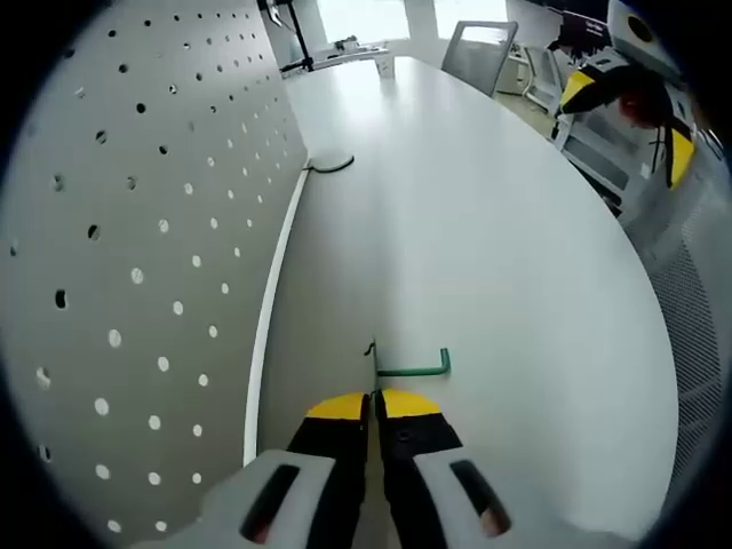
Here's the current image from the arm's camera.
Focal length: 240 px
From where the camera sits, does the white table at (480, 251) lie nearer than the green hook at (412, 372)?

No.

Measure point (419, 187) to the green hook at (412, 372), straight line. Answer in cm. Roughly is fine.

17 cm.

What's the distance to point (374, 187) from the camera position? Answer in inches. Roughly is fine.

9 in.

